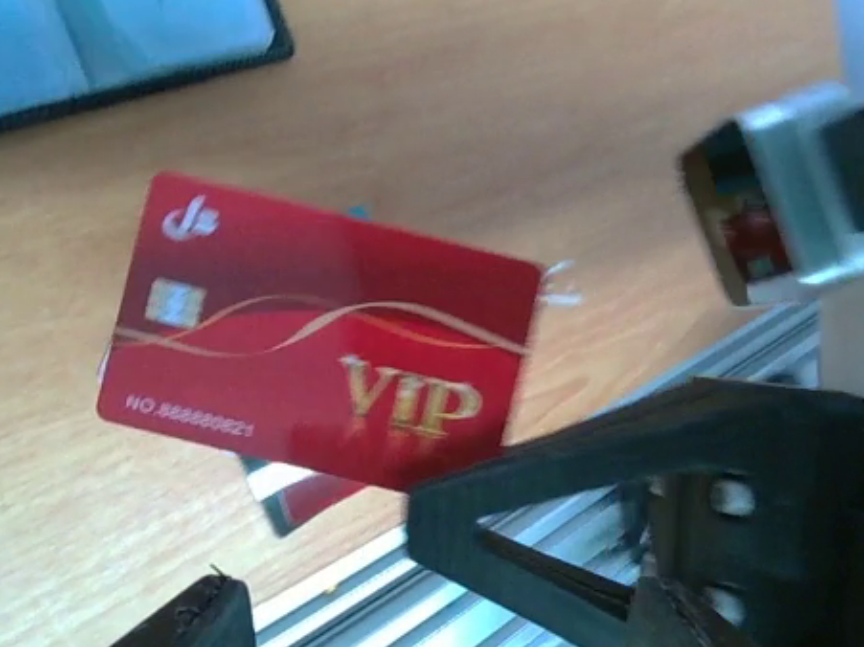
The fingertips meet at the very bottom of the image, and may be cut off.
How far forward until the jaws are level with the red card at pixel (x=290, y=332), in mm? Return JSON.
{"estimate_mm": 66}
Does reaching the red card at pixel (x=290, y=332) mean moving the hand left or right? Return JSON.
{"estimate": "left"}
